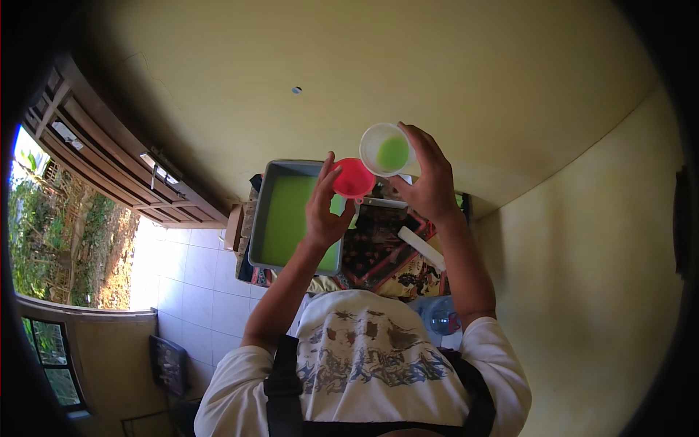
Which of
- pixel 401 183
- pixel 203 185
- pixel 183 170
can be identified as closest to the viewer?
pixel 401 183

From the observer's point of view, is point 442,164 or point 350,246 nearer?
point 442,164

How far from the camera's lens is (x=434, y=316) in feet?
3.764

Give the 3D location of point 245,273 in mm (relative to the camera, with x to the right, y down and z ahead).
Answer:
(-398, 200, 769)

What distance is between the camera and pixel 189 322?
1297 millimetres

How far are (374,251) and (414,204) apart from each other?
20.50 inches

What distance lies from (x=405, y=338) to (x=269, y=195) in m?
0.671

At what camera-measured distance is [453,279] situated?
389 millimetres

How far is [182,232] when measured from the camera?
4.957 ft

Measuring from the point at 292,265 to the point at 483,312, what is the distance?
1.321 feet

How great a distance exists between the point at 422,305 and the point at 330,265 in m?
0.989

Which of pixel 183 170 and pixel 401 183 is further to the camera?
pixel 183 170

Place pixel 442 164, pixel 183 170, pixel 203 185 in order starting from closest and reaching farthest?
pixel 442 164 → pixel 183 170 → pixel 203 185

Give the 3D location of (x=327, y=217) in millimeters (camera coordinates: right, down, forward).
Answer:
(-41, -6, 395)

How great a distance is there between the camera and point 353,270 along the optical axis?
2.678 ft

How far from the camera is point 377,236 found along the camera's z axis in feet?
2.790

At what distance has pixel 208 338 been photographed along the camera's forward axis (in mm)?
1232

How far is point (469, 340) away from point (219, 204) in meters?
1.297

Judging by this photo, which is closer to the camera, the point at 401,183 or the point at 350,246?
the point at 401,183

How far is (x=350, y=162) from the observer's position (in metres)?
0.399

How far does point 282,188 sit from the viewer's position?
2.852 feet

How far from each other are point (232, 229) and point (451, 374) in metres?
1.269

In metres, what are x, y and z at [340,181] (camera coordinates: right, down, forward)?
(-0.019, -0.075, 0.418)
